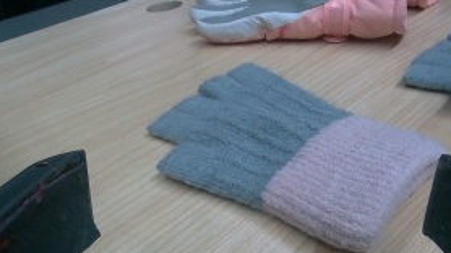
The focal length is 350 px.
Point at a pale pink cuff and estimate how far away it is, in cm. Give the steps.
Location: (338, 190)
Opposite edges: (309, 141), (395, 213)
Size in pixels = √((395 - 309)² + (213 - 141)²) = 112 px
Actual size ≈ 5.3 cm
Distance from the camera = focal length · actual size / size in pixels = 350 · 5.3 / 112 = 16.6 cm
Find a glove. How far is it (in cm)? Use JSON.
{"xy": [322, 166], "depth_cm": 16.6}
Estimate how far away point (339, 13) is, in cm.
29.5
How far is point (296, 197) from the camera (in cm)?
15.9
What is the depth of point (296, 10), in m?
0.309
